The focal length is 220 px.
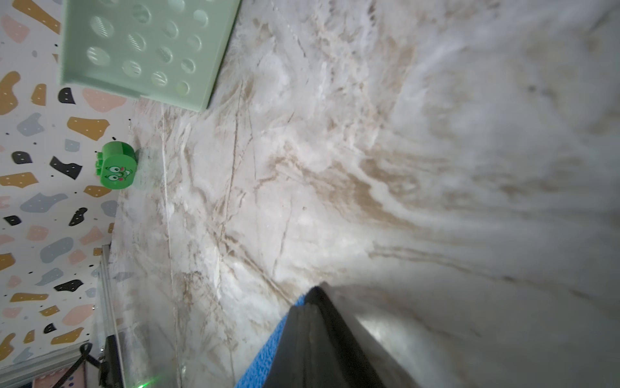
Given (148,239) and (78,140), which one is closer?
(148,239)

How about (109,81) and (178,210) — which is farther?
(178,210)

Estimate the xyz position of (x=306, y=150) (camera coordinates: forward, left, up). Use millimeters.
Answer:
(108, -1, 19)

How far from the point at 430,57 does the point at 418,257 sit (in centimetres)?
6.3

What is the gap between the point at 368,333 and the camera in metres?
0.083

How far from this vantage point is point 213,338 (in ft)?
0.512

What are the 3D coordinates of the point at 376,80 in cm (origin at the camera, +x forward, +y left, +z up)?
(8.6, -2.8, 4.1)

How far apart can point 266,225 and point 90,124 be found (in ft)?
1.569

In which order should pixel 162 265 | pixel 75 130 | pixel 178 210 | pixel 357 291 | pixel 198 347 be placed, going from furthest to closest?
pixel 75 130, pixel 162 265, pixel 178 210, pixel 198 347, pixel 357 291

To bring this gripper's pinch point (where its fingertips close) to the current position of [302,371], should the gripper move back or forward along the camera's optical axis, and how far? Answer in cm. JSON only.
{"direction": "back", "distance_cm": 3.3}

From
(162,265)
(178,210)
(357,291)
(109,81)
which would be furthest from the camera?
(162,265)

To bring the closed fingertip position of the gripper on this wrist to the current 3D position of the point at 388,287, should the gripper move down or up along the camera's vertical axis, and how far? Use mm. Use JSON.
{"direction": "up", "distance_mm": 18}

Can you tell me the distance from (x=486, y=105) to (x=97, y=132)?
566 millimetres

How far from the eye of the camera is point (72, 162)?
0.402m

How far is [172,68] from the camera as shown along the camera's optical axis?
145 mm

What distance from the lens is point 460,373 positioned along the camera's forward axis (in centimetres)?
6.4

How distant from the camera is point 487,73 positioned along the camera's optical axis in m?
0.063

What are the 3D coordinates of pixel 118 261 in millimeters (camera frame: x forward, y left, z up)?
(386, 334, -115)

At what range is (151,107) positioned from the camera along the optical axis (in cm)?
29.2

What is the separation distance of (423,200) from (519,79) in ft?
0.127

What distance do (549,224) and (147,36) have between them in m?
0.194

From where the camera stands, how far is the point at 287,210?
0.114 meters

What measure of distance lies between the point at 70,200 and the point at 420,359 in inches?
24.09

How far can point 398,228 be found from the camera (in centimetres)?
7.7

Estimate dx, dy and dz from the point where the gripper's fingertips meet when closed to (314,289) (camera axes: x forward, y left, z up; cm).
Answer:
(0.4, -0.4, 0.9)

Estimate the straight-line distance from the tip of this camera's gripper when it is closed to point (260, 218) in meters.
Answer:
0.056

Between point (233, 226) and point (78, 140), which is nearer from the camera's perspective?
point (233, 226)
